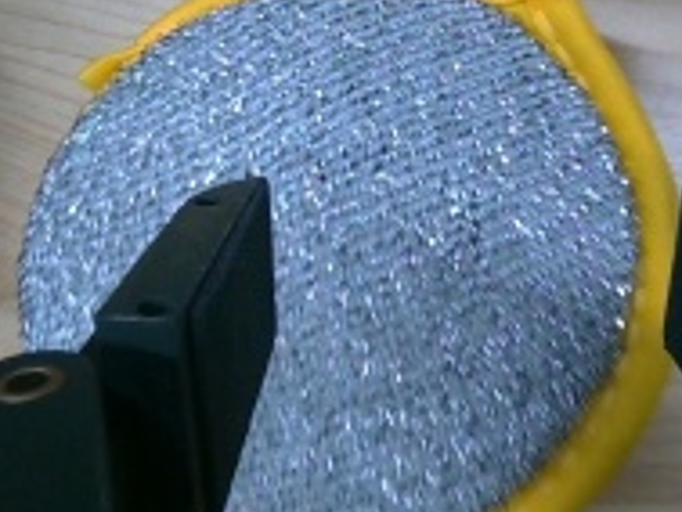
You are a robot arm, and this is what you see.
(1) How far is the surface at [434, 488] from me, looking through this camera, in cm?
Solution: That's 12.2 centimetres.
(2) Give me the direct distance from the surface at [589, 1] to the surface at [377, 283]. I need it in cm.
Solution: Somewhere around 8.0 centimetres.
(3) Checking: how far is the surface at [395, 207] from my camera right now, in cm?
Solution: Its depth is about 13.1 centimetres.
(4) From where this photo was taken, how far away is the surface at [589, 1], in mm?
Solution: About 159 millimetres from the camera.
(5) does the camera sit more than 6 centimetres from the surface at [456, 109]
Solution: Yes
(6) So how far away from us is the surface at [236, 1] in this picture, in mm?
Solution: I'd estimate 148 millimetres.
